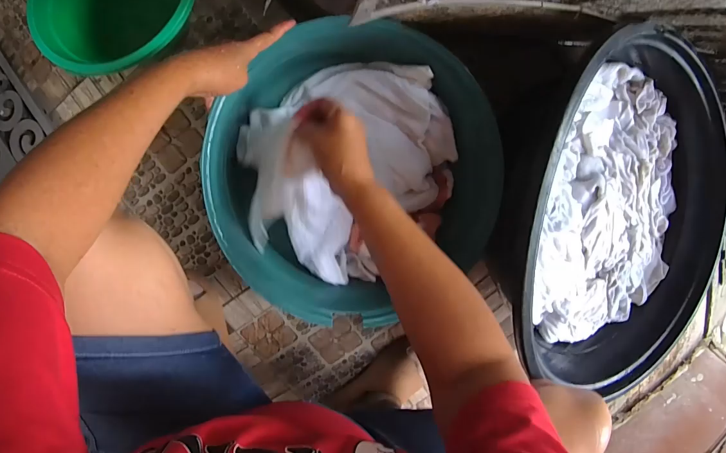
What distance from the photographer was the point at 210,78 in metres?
0.30

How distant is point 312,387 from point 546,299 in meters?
0.42

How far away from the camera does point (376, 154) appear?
0.52 meters

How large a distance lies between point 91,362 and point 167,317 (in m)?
0.07

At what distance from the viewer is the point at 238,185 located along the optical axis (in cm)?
48.6

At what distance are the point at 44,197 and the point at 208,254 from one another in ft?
1.27

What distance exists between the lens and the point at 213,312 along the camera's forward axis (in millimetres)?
543

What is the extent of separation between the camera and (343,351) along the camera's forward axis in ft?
2.12

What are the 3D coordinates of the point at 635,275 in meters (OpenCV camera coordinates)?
(0.529, 0.085, 0.618)

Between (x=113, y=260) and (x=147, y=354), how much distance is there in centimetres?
7.8

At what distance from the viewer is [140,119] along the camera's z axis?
0.24 m

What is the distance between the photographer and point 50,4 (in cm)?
29.0

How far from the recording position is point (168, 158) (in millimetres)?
489

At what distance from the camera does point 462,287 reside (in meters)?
0.32

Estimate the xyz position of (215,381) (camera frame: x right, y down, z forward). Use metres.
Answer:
(-0.128, 0.141, 0.319)

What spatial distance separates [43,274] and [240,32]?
1.408ft

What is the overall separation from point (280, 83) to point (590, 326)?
2.096ft

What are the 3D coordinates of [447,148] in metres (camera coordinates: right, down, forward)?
(0.120, -0.107, 0.538)
